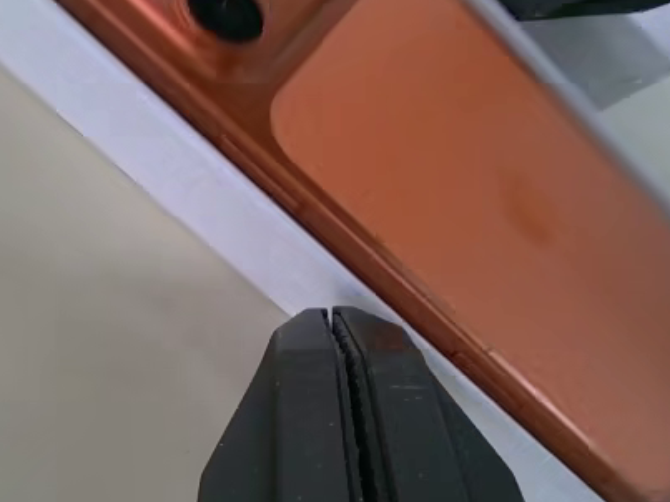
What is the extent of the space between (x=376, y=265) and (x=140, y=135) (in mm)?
43

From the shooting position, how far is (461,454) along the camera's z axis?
6.6 cm

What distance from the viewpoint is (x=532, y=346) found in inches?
4.46

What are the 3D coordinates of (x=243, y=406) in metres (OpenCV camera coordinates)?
(-0.010, 0.017, 0.071)

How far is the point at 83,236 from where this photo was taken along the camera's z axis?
0.344ft

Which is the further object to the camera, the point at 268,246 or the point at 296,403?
the point at 268,246

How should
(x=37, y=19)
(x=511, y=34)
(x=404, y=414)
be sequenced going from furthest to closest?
(x=511, y=34)
(x=37, y=19)
(x=404, y=414)

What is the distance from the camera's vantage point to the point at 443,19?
13.5cm

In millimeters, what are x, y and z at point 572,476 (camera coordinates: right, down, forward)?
(41, 39, 115)

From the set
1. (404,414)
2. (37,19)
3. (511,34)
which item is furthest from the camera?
(511,34)

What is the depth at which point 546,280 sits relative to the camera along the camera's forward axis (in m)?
0.121

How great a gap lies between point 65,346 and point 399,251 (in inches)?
2.12

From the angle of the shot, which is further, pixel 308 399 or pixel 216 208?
pixel 216 208

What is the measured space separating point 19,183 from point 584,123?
0.120 metres

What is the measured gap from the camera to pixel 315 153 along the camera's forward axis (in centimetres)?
10.3

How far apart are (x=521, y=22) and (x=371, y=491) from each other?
0.134 meters

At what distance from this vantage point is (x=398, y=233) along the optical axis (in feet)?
0.348

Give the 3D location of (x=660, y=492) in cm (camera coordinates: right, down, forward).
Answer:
(5.8, 4.3, 12.1)

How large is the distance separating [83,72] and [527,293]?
82 millimetres

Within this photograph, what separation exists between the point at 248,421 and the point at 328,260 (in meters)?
0.038

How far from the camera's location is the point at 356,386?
72 millimetres

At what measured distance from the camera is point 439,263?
0.356 feet
